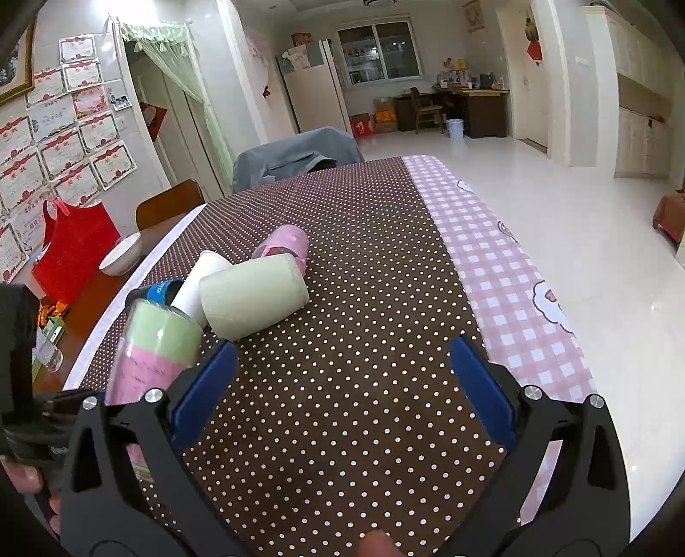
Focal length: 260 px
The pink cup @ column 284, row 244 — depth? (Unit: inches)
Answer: 12.1
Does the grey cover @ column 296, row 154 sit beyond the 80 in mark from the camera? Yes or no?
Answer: No.
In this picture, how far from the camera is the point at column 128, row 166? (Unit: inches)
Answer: 40.2
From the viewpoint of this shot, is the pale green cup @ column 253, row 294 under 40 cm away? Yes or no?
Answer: Yes.
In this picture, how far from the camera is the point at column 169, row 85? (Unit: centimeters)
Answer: 154.8
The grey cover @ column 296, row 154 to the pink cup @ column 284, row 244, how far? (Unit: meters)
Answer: 0.711
